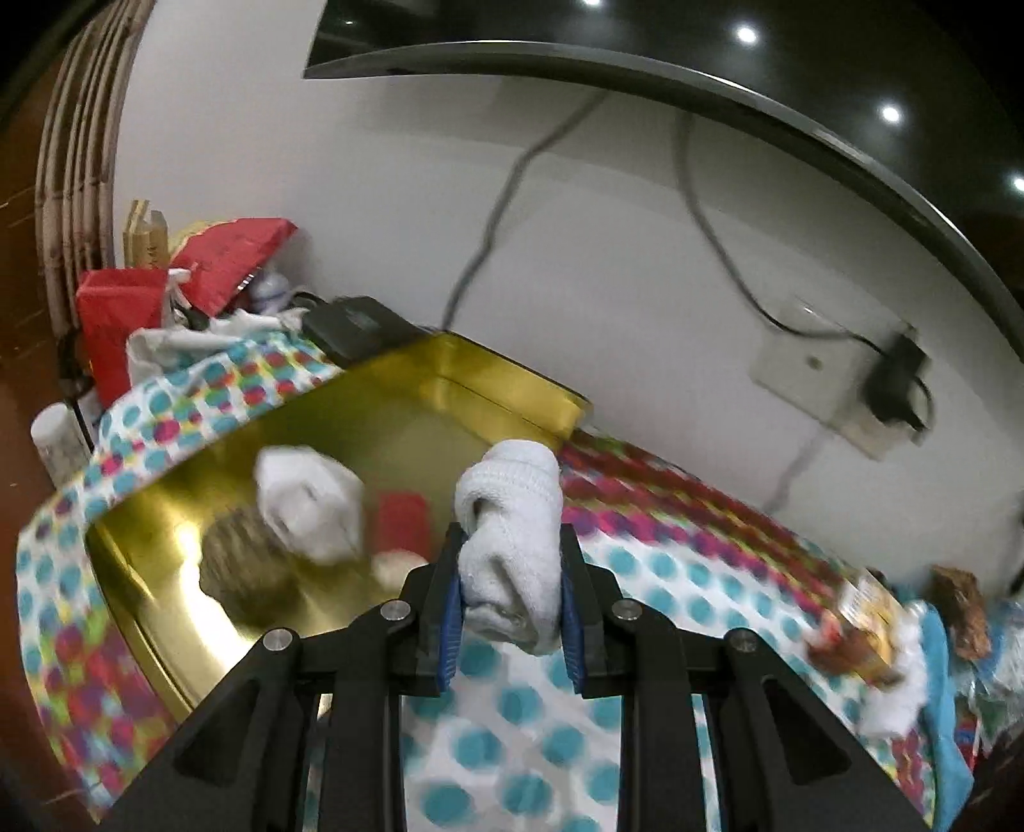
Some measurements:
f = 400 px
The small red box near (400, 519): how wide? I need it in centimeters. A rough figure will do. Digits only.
3
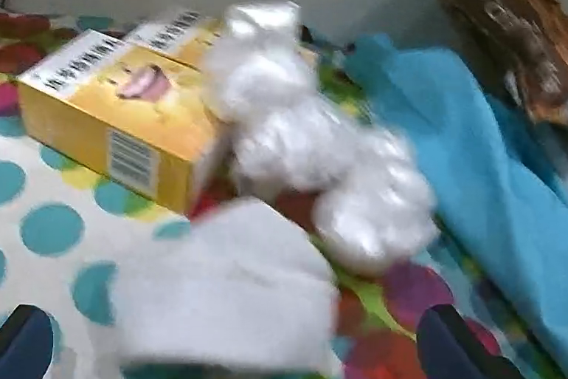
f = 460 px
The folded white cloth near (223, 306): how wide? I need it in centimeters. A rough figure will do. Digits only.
6
